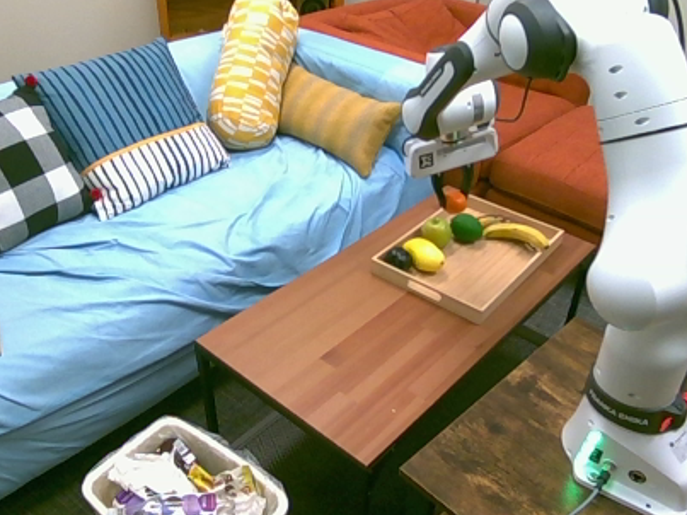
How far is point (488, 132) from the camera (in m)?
1.374
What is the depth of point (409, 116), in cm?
120.8
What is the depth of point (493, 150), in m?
1.407
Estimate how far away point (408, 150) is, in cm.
136.7
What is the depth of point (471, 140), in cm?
138.2
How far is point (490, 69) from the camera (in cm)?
103.3
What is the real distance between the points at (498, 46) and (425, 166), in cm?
40.6
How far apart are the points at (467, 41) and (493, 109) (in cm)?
21.2
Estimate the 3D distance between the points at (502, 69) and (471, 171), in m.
0.412
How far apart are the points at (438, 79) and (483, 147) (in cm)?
32.7
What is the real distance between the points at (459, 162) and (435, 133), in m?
0.211
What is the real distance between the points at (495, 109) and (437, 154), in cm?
18.2
